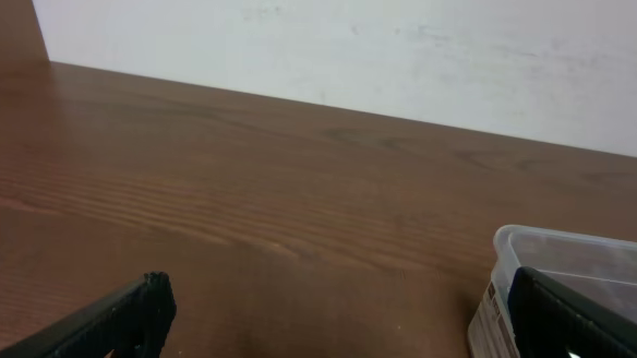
1. My fingers vs the container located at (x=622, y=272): how far apart, left to right (millimeters)? Roughly is fine.
I'd say 204 mm to the right.
2. how much further forward from the jaw tips to the container
Report lengths in millimeters. Roughly is fine.
117 mm ahead.
